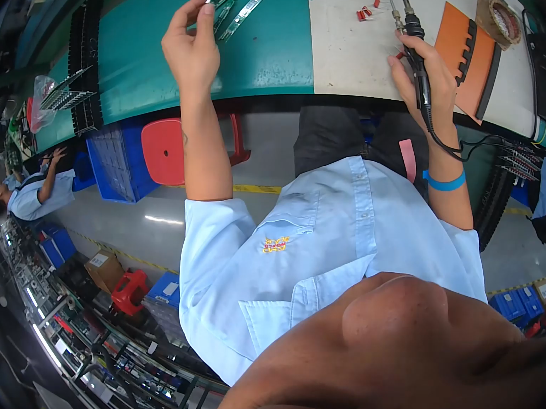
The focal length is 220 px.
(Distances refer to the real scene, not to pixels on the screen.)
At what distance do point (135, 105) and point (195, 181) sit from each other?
23.4 cm

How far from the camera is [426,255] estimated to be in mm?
236

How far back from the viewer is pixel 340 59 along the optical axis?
9.60 inches

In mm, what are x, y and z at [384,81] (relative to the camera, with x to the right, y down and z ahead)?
(158, -173, 242)

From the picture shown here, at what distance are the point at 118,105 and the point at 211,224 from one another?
0.36 meters

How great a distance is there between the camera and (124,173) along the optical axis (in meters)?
0.91

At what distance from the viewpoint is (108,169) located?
1.04 metres

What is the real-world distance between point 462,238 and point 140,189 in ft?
4.44

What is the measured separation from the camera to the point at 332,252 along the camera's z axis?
267 mm

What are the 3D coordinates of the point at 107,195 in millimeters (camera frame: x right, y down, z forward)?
(-1070, -54, 1106)

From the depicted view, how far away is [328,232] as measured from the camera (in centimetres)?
29.6

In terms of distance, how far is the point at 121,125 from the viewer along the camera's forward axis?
0.81m

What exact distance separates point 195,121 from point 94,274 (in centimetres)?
260.2

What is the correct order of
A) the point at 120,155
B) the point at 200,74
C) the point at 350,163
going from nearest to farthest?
1. the point at 200,74
2. the point at 350,163
3. the point at 120,155

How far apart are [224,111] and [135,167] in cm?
56.7

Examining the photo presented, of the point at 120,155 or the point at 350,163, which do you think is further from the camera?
the point at 120,155

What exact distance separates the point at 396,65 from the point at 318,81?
0.12 metres

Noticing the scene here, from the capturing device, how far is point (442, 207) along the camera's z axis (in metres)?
0.29

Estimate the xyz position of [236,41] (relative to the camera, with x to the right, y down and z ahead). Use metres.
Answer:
(-0.056, -0.250, 0.262)

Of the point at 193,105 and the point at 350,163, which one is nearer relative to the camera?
the point at 193,105

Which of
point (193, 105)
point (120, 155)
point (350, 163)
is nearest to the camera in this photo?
point (193, 105)

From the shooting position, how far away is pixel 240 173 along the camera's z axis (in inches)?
47.57
